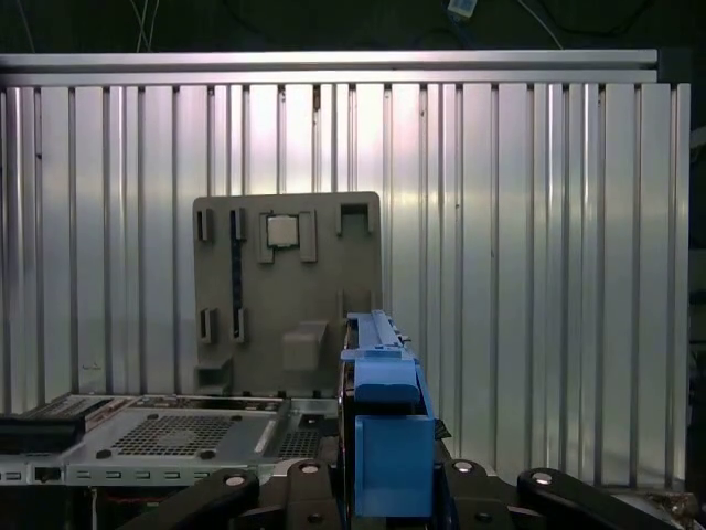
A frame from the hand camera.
**Question:** Could you figure out which of the disk at (387, 443) and the grey fixture plate at (288, 287) is farther away?
[A] the disk
[B] the grey fixture plate
**Answer:** [B] the grey fixture plate

**Question:** How far away from the viewer does pixel (449, 294) sit?
[A] 154.3 centimetres
[B] 87.0 centimetres
[C] 49.1 centimetres
**Answer:** [C] 49.1 centimetres

**Question:** Report the depth value at pixel (430, 275).
[A] 49.1 centimetres
[B] 29.4 centimetres
**Answer:** [A] 49.1 centimetres

**Question:** Find the distance between pixel (114, 358) and the camera.
[A] 83.3 centimetres
[B] 49.8 centimetres
**Answer:** [B] 49.8 centimetres

**Question:** At what distance from the camera does pixel (415, 95) appear?
[A] 96.5 centimetres
[B] 48.9 centimetres
**Answer:** [B] 48.9 centimetres

**Question:** How far away from the viewer does pixel (501, 278) sit?
[A] 22.6 centimetres
[B] 49.0 centimetres
[C] 230.8 centimetres
[D] 106.3 centimetres
**Answer:** [B] 49.0 centimetres

**Question:** Is the separation between pixel (598, 55) and the camera under 40 centimetres?
[A] No
[B] Yes
**Answer:** [A] No

**Question:** how far away is pixel (681, 337) from the camera in this shot
[A] 48.6 centimetres
[B] 11.3 centimetres
[C] 100.8 centimetres
[D] 23.5 centimetres
**Answer:** [A] 48.6 centimetres

